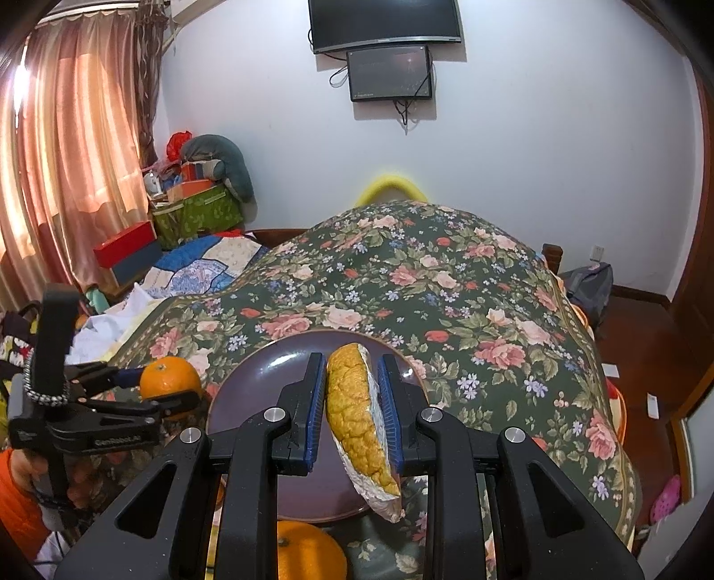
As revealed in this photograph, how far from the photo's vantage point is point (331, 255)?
0.540 metres

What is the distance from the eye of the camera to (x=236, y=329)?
33.0cm

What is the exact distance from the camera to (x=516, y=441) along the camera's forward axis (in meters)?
0.061

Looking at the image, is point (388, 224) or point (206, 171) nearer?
point (388, 224)

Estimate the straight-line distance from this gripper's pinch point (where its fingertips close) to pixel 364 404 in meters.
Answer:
0.035

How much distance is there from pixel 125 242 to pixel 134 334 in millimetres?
748

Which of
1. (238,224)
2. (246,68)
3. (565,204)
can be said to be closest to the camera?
(565,204)

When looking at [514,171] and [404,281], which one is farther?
[514,171]

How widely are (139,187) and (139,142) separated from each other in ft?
1.360

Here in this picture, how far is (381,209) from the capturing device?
0.615 meters

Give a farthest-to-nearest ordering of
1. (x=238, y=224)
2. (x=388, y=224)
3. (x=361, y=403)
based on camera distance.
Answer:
(x=238, y=224) > (x=388, y=224) > (x=361, y=403)

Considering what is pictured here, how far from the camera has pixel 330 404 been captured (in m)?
0.099

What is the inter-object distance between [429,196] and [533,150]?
24.40 inches

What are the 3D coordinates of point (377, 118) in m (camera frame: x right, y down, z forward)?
(0.145, -0.884, 1.172)

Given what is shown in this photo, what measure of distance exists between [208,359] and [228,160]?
1.521m

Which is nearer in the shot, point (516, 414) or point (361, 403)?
point (361, 403)

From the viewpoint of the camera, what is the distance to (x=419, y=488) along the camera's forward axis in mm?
161

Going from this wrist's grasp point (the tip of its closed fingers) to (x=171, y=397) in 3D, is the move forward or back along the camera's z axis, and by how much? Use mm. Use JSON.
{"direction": "forward", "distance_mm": 45}

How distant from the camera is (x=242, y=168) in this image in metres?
1.454

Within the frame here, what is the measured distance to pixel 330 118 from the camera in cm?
123.5

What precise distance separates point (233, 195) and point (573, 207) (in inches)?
78.10

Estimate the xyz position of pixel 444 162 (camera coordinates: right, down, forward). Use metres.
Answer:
(0.475, -0.662, 1.194)

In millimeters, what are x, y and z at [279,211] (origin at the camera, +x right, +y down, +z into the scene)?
(-439, -536, 1654)

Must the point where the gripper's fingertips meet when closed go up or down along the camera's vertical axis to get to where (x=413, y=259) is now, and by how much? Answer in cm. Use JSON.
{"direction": "up", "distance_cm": 10.3}

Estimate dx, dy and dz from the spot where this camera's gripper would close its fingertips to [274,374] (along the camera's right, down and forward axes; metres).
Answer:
(-0.076, 0.042, 0.135)

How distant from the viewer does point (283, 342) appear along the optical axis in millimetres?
289

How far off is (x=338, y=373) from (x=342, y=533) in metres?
0.134
